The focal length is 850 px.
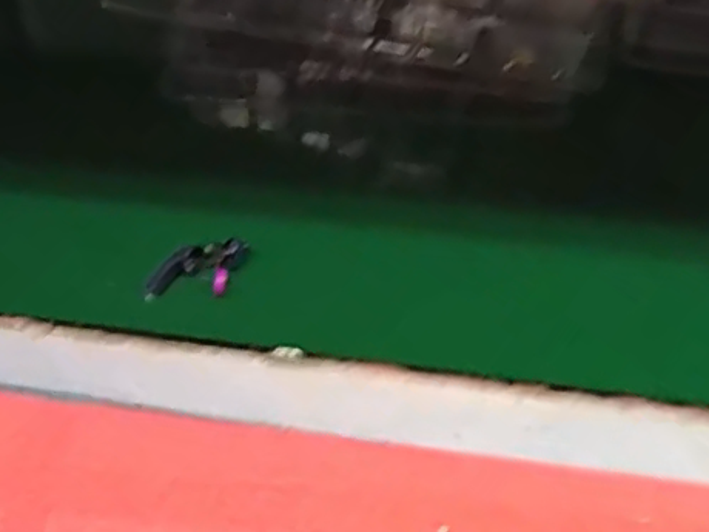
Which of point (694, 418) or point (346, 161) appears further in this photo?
point (346, 161)

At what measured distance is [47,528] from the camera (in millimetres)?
351

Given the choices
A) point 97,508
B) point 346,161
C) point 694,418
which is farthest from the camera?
point 346,161

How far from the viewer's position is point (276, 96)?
1.737ft

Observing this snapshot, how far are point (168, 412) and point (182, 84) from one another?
9.12 inches

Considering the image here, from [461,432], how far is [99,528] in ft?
0.522

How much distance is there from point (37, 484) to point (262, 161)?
254 millimetres

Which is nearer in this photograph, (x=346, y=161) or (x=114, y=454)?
(x=114, y=454)

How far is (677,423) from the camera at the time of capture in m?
0.403

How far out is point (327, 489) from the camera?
1.212 ft

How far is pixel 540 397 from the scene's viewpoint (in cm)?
40.8

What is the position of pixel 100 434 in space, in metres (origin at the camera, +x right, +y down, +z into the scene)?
(-0.114, 0.075, 0.381)

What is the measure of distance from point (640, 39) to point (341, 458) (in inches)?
12.21

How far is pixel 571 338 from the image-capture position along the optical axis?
55.5 centimetres

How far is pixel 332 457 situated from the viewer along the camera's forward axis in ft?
1.244

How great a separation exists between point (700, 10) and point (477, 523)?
1.068 ft

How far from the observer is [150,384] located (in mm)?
401

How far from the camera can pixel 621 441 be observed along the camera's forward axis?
0.392 metres

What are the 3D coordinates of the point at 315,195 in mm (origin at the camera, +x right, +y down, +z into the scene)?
(-26, -45, 538)

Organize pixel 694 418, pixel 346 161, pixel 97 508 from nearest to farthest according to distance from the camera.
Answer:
pixel 97 508 < pixel 694 418 < pixel 346 161

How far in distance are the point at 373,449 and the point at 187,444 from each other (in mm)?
81

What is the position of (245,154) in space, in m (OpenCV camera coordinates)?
(-0.071, -0.072, 0.544)
